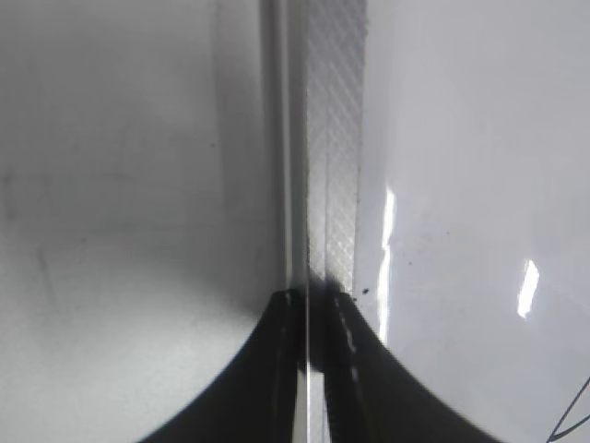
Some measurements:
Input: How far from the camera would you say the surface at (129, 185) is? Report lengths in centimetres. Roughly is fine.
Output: 9 centimetres
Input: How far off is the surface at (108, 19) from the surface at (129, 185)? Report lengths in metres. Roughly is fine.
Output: 0.03 metres
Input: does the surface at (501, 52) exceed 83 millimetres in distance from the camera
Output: yes
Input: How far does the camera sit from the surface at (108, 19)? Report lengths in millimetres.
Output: 82 millimetres
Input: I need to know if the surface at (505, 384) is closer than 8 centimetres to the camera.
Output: no
